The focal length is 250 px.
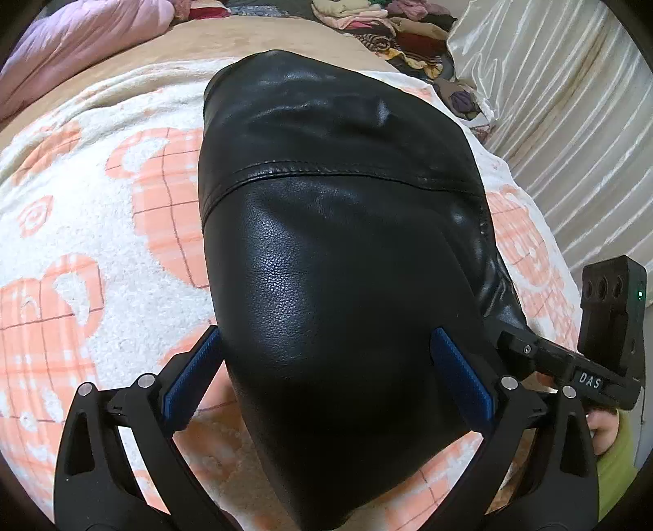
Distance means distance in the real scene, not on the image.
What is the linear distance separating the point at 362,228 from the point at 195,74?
39.9 cm

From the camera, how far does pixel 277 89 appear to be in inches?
4.58

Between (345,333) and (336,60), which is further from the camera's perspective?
(336,60)

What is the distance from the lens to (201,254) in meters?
0.168

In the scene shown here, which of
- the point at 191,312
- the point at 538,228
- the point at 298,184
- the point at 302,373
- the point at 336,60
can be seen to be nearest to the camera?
the point at 302,373

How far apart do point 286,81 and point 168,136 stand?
0.188 meters

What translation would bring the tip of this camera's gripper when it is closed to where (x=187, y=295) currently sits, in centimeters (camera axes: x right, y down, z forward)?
(-9.4, -1.2, 2.0)

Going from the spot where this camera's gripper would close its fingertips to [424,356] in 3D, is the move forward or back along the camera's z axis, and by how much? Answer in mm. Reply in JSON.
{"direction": "back", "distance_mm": 33}

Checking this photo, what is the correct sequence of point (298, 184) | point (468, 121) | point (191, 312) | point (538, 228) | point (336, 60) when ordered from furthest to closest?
point (468, 121), point (336, 60), point (538, 228), point (191, 312), point (298, 184)

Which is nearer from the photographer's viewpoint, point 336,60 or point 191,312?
point 191,312

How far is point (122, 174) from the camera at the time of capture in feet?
0.583

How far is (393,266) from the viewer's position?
0.099m

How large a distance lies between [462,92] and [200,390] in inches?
69.09

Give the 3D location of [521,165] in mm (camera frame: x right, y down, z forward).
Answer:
(1202, -595, 1126)

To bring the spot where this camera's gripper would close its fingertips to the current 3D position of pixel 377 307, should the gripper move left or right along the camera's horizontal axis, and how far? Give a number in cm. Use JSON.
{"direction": "right", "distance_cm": 1.9}

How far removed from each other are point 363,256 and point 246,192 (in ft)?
0.169

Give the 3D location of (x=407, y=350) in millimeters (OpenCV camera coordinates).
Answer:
(33, 36, 94)

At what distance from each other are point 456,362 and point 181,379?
0.316 ft

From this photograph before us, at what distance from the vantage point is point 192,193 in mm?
191

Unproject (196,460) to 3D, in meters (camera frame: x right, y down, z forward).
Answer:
(-0.077, 0.118, 0.100)

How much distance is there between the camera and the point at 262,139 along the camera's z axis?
4.05 inches

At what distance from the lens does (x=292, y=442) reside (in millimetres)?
73

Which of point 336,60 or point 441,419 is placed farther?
point 336,60

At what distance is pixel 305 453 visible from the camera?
0.073m

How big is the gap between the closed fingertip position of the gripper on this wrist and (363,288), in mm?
48

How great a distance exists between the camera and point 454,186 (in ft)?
0.471

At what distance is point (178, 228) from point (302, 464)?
0.585 feet
